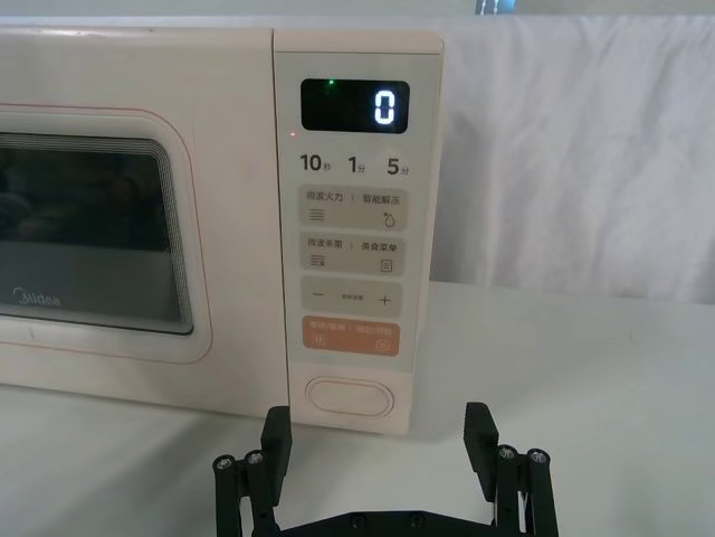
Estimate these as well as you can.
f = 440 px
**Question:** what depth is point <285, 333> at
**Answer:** 27.2 cm

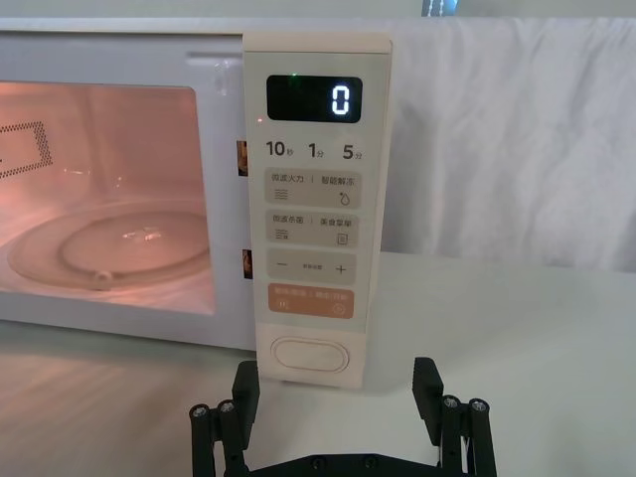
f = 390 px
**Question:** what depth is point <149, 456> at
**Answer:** 25.3 cm

